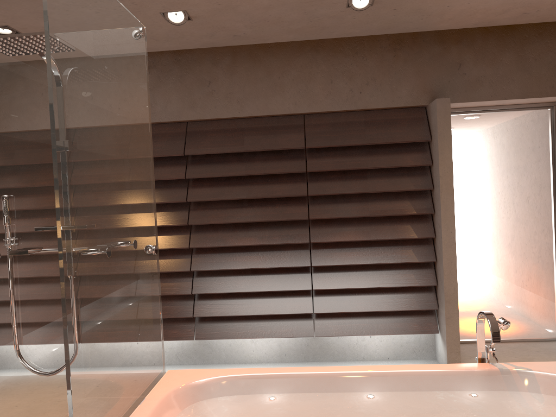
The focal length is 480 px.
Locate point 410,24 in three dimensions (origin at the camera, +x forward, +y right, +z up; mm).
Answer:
(3387, 930, 1297)

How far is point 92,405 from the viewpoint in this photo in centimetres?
164

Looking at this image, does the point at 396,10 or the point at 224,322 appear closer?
the point at 396,10

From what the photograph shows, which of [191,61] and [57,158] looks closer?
[57,158]

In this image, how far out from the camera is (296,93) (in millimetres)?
3891

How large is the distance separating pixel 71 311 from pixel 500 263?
361cm

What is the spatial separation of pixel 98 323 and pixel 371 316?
2.64 meters

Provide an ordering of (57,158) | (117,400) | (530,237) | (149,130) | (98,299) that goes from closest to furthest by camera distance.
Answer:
(57,158)
(98,299)
(117,400)
(149,130)
(530,237)

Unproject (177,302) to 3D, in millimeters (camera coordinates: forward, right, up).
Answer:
(4005, -833, -779)

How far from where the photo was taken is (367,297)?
153 inches

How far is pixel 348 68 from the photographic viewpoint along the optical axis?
3852 mm

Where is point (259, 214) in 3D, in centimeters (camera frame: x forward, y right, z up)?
(389, -15, -5)

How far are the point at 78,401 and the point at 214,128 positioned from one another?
2.76 metres

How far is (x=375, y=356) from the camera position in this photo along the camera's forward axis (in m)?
4.01

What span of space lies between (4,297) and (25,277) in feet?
0.50

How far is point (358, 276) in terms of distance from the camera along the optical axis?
3.87 meters

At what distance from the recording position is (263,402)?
7.11ft

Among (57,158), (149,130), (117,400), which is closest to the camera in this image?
(57,158)

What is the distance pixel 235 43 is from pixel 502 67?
2.08 metres

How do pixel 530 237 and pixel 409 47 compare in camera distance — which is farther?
pixel 530 237

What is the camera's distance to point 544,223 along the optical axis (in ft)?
13.3

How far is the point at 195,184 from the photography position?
3.97m

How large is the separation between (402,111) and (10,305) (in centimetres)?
305
